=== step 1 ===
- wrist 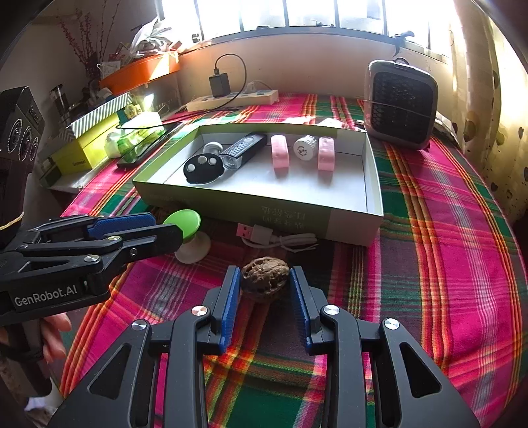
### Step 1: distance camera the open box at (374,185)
15.2 centimetres from the camera.

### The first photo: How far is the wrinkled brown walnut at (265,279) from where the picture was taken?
Looks like 11.2 centimetres.

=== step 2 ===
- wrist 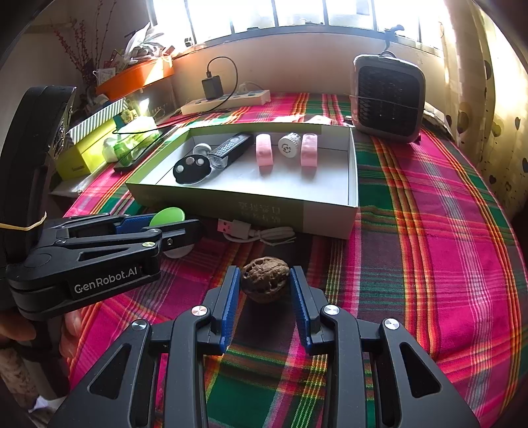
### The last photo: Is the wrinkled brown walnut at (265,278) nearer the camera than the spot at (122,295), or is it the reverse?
The nearer one is the wrinkled brown walnut at (265,278).

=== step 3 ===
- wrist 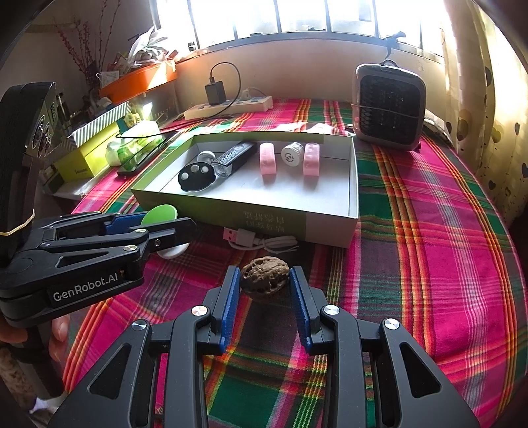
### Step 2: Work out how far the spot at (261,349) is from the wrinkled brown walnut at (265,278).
About 4.5 centimetres, straight-line.

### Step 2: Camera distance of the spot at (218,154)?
Somewhere near 22.4 centimetres.

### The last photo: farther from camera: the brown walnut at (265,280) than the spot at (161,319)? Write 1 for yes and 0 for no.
0

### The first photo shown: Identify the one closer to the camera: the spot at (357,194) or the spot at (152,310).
The spot at (152,310) sits closer.

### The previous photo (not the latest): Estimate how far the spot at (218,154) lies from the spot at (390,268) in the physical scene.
It's about 20.9 centimetres.

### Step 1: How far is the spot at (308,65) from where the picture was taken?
It's about 43.4 centimetres away.

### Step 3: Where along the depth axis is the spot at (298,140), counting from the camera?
About 24.8 centimetres from the camera.

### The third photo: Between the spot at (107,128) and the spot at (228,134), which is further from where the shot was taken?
I'd go with the spot at (107,128).

